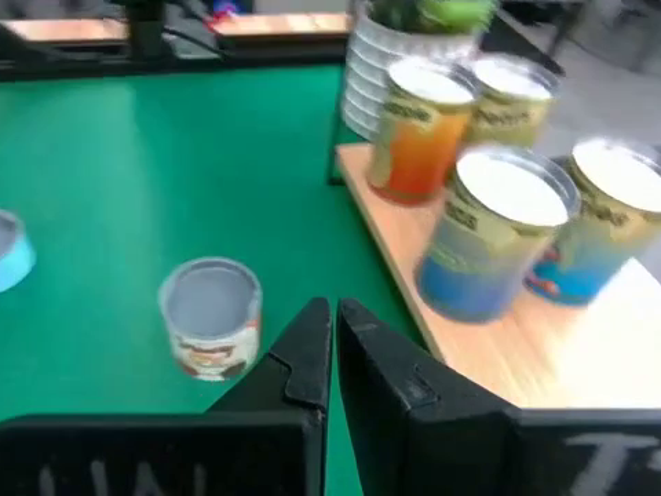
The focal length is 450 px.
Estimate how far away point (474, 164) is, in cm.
26.2
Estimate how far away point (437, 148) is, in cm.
33.4
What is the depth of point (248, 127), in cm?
51.1
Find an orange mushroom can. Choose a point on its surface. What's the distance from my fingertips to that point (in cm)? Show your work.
Where the fingertips would meet: at (343, 325), depth ≈ 10.9 cm
Orange mushroom can: at (434, 88), depth ≈ 31.7 cm
Forward = object depth − fingertip depth = 31.7 − 10.9 = 20.8 cm
Right of the fingertips ≈ 8.5 cm
Down from the fingertips ≈ -13.1 cm
Straight-line distance = √(forward² + right² + down²) = √(20.8² + 8.5² + (-13.1)²) = 26.0 cm
